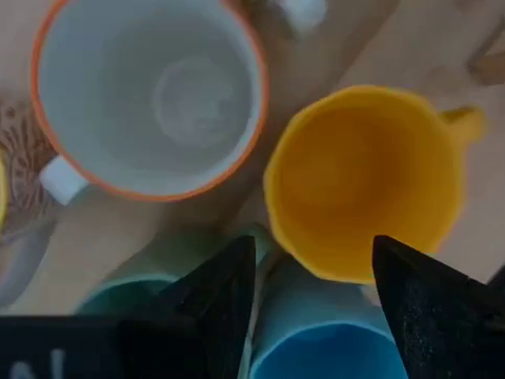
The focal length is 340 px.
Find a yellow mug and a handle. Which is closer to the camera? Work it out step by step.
Yellow mug: pixel (363, 175), depth ≈ 22.7 cm
Handle: pixel (61, 179), depth ≈ 14.1 cm
Depths: 14.1 < 22.7
Answer: handle
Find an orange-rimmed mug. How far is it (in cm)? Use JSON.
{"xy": [150, 83], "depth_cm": 20.6}
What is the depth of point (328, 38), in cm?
22.3
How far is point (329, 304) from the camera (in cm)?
17.1
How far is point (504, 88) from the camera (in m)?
0.239
